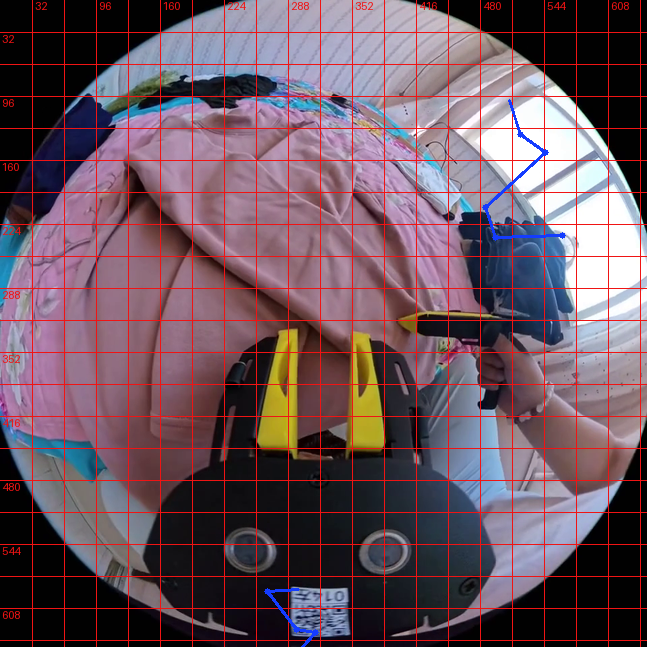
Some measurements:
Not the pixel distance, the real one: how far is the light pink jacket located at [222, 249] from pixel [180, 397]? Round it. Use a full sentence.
distance from the light pink jacket located at [222, 249] to pixel [180, 397] is roughly 16 cm
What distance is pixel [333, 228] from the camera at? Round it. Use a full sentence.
Looking through the camera, pixel [333, 228] is about 26 cm away.
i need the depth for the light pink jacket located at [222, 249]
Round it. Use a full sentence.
From the viewpoint of this photo, the light pink jacket located at [222, 249] is 18 cm away.
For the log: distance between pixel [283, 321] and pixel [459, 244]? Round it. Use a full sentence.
A string stretched from pixel [283, 321] to pixel [459, 244] would measure 67 cm.
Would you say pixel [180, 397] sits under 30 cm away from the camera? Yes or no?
yes
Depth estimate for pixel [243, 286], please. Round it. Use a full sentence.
The distance from the camera to pixel [243, 286] is 19 cm.
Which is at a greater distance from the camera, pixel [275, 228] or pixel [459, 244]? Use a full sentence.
Between pixel [459, 244] and pixel [275, 228], the one that lies farther from the camera is pixel [459, 244].
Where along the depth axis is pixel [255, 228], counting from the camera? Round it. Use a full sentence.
Pixel [255, 228] sits 21 cm from the camera.
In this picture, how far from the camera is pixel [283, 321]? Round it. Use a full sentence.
Looking through the camera, pixel [283, 321] is about 20 cm away.
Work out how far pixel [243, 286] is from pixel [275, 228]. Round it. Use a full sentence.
The vector from pixel [243, 286] to pixel [275, 228] has a length of 9 cm.
